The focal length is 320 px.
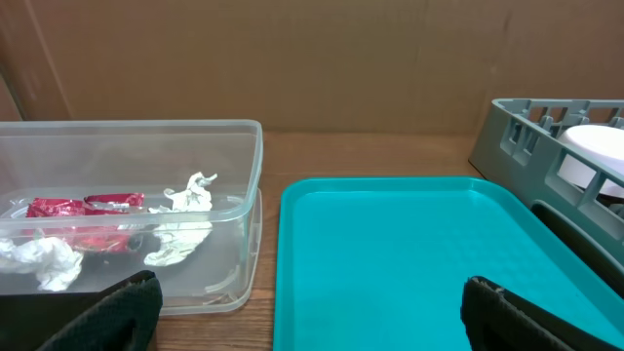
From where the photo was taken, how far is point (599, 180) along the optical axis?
0.31m

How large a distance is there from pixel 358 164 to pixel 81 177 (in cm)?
38.4

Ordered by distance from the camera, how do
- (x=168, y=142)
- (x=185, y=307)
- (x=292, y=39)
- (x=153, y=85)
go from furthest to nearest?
(x=153, y=85)
(x=292, y=39)
(x=168, y=142)
(x=185, y=307)

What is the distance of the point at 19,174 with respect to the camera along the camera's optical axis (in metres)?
0.38

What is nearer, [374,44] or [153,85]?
[374,44]

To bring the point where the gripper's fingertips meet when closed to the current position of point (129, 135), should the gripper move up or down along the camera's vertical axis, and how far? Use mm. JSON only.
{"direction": "up", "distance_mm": 82}

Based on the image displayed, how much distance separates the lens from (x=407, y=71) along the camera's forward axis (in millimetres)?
567

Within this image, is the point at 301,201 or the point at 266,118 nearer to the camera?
the point at 301,201

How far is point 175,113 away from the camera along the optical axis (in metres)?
0.61

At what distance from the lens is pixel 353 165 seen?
1.680 feet

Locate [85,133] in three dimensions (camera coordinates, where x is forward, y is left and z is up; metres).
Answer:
(0.358, 0.261, 0.050)

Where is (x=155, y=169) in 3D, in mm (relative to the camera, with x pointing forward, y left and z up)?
(393, 197, 10)

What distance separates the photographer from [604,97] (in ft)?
1.94

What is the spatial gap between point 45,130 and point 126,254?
0.636 feet

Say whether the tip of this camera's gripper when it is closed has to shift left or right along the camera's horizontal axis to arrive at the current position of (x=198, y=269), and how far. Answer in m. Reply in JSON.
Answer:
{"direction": "left", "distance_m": 0.094}

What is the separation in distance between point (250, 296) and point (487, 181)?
35.1 cm

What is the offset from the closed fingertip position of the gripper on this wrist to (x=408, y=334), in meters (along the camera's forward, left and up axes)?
(0.163, -0.078, -0.096)

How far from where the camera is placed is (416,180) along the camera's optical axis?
44.1 centimetres

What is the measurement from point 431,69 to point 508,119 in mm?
180

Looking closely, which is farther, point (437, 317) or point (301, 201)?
point (301, 201)

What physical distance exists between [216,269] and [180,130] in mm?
186

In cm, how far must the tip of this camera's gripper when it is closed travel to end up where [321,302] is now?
20.4

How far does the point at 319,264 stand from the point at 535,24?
0.55m

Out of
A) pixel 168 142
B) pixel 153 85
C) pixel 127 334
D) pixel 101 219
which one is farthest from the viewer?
pixel 153 85

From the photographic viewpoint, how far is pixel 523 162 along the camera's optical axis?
1.348ft

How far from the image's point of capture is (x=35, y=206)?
12.80 inches

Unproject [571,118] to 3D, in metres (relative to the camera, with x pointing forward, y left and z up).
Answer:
(0.500, -0.412, 0.093)
